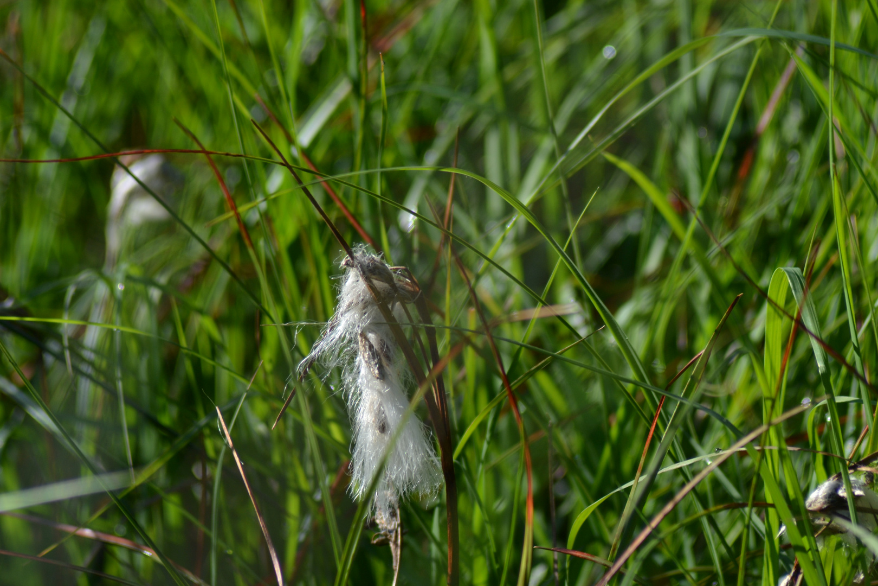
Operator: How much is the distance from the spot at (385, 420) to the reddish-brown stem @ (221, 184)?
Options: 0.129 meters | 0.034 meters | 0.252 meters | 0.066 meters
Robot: 0.066 meters
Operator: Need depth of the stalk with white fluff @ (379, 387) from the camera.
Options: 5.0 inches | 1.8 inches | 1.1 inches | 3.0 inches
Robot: 5.0 inches
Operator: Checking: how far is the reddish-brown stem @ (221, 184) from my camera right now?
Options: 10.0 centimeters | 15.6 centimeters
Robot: 15.6 centimeters
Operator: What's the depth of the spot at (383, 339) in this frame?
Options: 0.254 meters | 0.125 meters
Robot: 0.125 meters
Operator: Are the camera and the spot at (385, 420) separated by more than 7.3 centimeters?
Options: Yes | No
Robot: Yes
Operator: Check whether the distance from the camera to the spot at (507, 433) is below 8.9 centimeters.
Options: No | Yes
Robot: No
